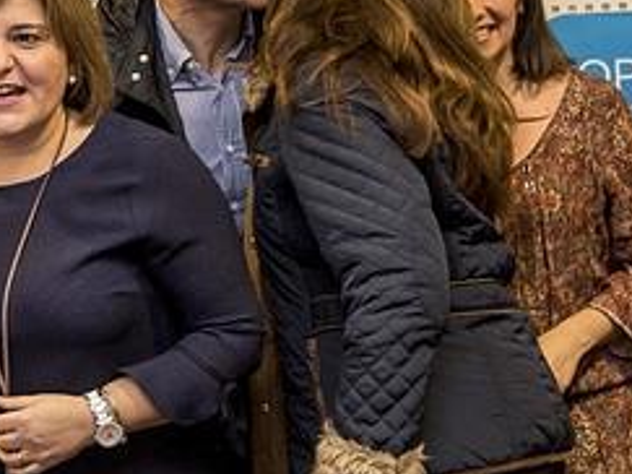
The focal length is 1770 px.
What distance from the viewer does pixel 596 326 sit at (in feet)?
10.1

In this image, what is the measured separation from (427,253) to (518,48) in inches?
33.7

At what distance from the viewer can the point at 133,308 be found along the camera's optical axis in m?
2.69

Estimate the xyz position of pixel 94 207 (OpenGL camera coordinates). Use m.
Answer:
(-0.33, 0.05, -2.66)

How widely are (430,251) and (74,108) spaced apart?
2.15ft

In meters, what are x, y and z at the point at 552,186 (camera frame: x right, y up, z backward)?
(0.41, 0.09, -3.10)

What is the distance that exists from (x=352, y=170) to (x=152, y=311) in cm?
43

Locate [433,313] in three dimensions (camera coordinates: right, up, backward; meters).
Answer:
(0.16, -0.11, -2.49)

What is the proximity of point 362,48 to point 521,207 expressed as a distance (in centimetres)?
63

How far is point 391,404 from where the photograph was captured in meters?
2.49

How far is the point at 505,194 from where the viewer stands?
2721 millimetres

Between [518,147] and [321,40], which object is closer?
[321,40]

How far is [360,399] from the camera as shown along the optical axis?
251cm

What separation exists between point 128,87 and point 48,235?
0.55m

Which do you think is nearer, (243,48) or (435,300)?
(435,300)

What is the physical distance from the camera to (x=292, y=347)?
2.73 meters

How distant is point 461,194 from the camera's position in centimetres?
265

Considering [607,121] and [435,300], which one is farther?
[607,121]

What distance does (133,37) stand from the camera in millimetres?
3208

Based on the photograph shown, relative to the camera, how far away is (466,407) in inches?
101

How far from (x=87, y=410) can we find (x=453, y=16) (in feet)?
2.62
